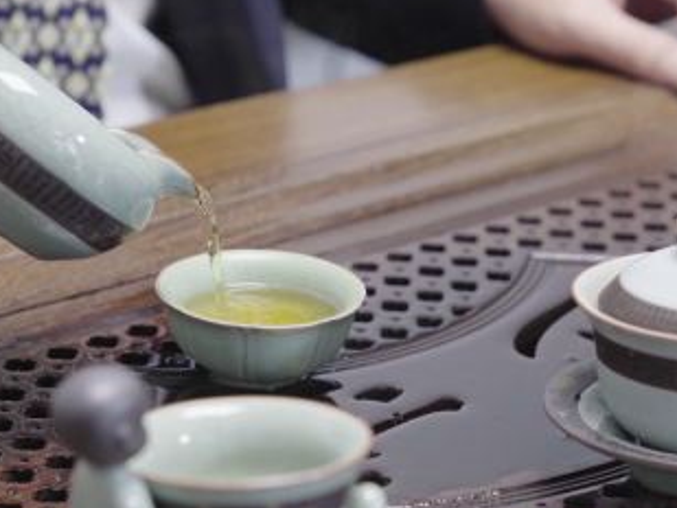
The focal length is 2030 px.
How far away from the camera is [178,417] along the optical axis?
2.66 ft

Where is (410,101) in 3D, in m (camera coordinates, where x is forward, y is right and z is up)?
(1.56, 0.06, 0.12)

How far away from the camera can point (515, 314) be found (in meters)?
1.19

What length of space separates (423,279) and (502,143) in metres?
0.25

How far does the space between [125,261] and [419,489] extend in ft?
1.11

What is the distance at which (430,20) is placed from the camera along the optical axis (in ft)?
6.27

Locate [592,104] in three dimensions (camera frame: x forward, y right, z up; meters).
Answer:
(1.56, 0.19, 0.12)

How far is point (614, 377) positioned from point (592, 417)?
1.6 inches

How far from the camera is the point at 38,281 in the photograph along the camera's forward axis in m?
1.22

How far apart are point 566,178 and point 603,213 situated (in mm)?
75

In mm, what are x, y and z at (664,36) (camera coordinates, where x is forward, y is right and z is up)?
(1620, 261, 174)

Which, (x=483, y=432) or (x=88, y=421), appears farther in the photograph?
(x=483, y=432)

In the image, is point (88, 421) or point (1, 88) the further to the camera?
point (1, 88)

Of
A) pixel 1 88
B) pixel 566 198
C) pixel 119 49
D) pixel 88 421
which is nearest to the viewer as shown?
pixel 88 421

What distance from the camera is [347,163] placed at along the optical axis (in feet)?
4.64

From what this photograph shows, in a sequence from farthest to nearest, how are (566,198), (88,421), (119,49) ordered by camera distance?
(119,49)
(566,198)
(88,421)

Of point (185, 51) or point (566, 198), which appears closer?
point (566, 198)

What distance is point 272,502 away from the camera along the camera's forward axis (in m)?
0.75

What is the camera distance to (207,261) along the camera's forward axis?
44.0 inches

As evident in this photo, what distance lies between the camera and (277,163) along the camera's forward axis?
4.65 ft

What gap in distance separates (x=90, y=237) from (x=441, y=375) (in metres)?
0.22

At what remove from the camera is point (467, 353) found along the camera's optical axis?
114 centimetres

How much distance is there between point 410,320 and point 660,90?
1.62ft
